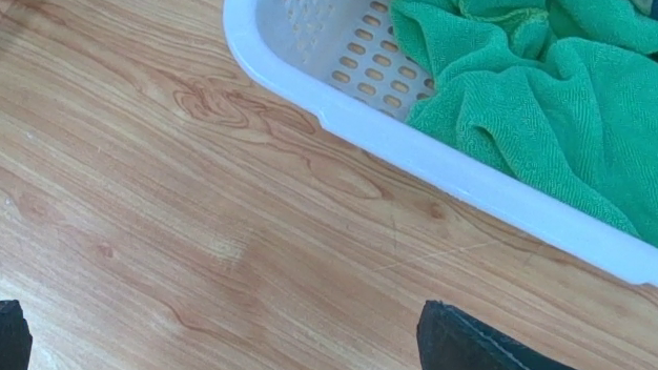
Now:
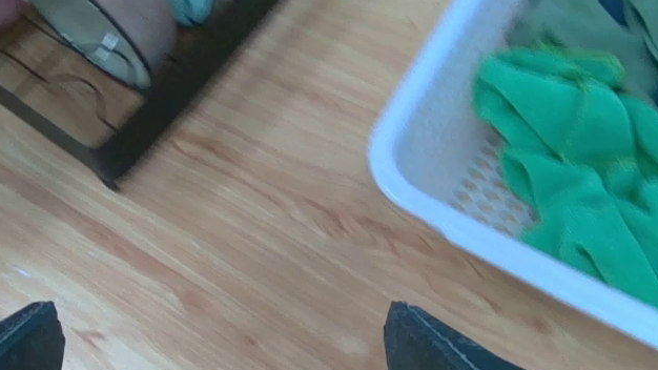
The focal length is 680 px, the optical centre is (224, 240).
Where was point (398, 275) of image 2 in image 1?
[275, 161]
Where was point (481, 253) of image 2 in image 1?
[364, 144]
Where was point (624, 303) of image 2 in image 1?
[530, 198]
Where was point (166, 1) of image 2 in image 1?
out of view
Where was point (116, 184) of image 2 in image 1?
out of view
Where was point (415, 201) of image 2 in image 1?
[282, 78]
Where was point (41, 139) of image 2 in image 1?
out of view
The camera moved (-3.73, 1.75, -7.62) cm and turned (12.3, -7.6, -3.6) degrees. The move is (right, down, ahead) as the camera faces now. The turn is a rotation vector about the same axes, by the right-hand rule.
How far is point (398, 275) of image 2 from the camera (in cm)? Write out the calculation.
Match in image 1: (275, 161)
Lens distortion: small
Without the rotation = (275, 161) rotated by (-12.3, 7.6, 3.6) degrees = (368, 314)
Disparity in y = 314 − 275 = 39 px
Pixels from centre = 314 − 240 = 74 px
Depth = (focal length × move down − pixels from centre × move ahead) / disparity = (680 × 1.75 − 74 × (-7.62)) / 39 = (1190 − (-563.88)) / 39 = 1753.88 / 39 = 45.0 cm
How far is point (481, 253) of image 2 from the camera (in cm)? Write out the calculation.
Match in image 1: (364, 144)
Lens distortion: small
Without the rotation = (364, 144) rotated by (-12.3, 7.6, 3.6) degrees = (462, 302)
Disparity in y = 302 − 253 = 49 px
Pixels from centre = 302 − 240 = 62 px
Depth = (focal length × move down − pixels from centre × move ahead) / disparity = (680 × 1.75 − 62 × (-7.62)) / 49 = (1190 − (-472.44)) / 49 = 1662.44 / 49 = 33.9 cm
